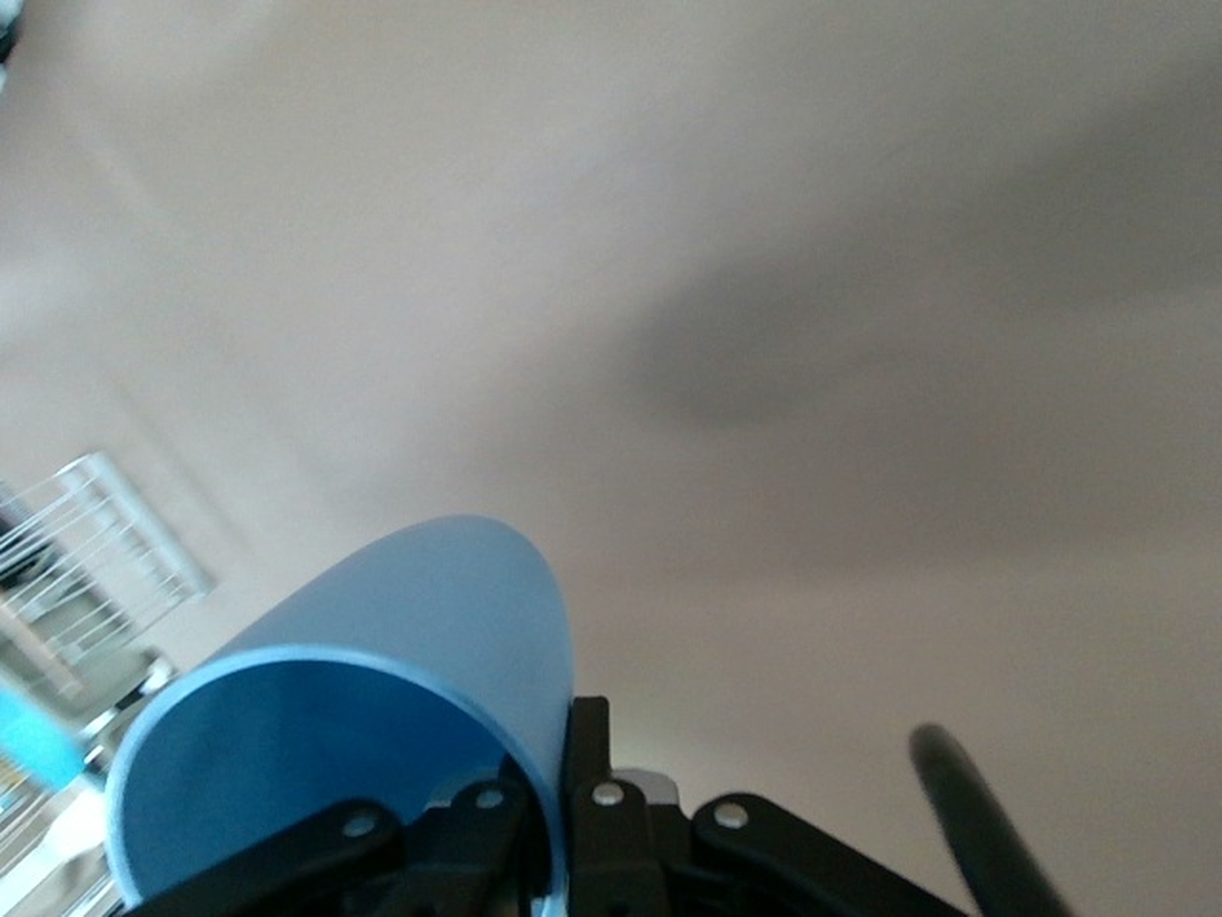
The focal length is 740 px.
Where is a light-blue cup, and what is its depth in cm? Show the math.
Pixel: (417, 667)
Opposite edges: (149, 707), (565, 715)
Apparent span = sqrt((565 - 149)^2 + (715 - 707)^2) = 416 px
Actual span: about 6.9 cm
Depth = focal length * actual span / apparent span = 740 * 6.9 / 416 = 12.3 cm
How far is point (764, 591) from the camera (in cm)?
46.9
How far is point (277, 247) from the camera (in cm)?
52.1
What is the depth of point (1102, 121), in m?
0.257
